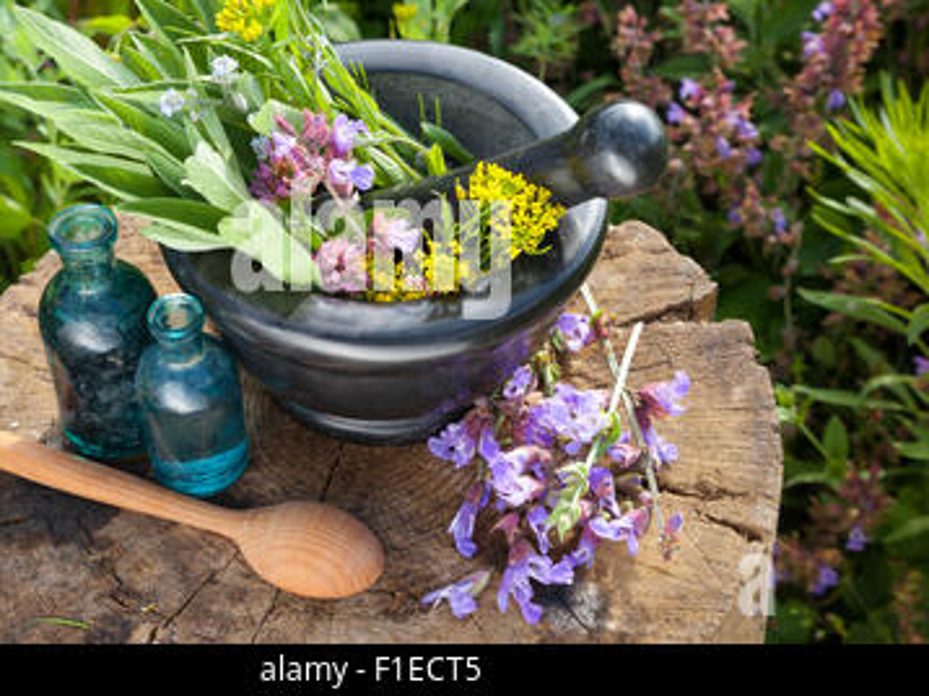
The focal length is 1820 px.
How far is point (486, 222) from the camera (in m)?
0.658
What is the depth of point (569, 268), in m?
0.651
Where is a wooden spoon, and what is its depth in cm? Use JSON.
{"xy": [258, 531], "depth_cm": 68.1}
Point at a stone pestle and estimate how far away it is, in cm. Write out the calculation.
Pixel: (572, 159)
Endpoints: (364, 201), (665, 141)
Apparent size = √((665 − 364)² + (201 − 141)²) = 307 px
Physical size ≈ 10.5 cm
Distance from the camera = focal length × physical size / apparent size = 1820 × 10.5 / 307 = 62.2 cm
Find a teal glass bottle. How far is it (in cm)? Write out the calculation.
Pixel: (94, 333)
Endpoints: (84, 206), (105, 458)
Apparent size = √((105 − 84)² + (458 − 206)²) = 253 px
Physical size ≈ 9.7 cm
Distance from the camera = focal length × physical size / apparent size = 1820 × 9.7 / 253 = 69.8 cm
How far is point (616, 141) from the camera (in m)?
0.615
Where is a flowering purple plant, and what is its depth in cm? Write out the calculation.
Pixel: (556, 471)
Endpoints: (463, 616), (603, 331)
Apparent size = √((603 − 463)² + (616 − 331)²) = 318 px
Physical size ≈ 12.0 cm
Distance from the camera = focal length × physical size / apparent size = 1820 × 12.0 / 318 = 68.7 cm
